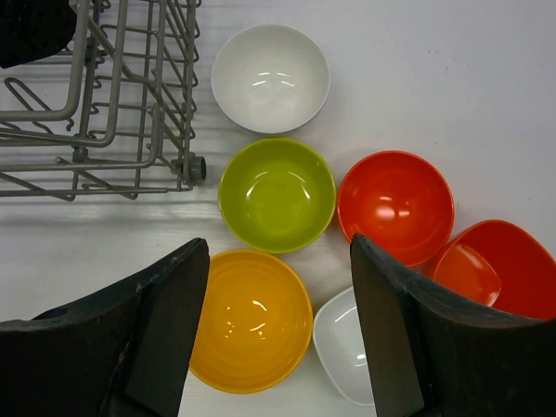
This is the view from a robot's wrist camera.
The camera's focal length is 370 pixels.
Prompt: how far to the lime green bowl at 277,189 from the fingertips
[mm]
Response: 248 mm

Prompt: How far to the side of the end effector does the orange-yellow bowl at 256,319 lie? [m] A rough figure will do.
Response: Left: 0.03 m

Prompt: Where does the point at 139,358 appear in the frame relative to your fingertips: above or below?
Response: Below

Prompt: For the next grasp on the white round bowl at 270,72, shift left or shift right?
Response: Left

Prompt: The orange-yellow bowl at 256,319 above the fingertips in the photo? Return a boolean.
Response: False

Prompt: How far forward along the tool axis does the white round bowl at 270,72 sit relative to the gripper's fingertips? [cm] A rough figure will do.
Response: 28 cm

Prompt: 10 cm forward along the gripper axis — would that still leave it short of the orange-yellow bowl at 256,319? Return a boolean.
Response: False

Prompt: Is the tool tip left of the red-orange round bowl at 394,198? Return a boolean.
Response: True

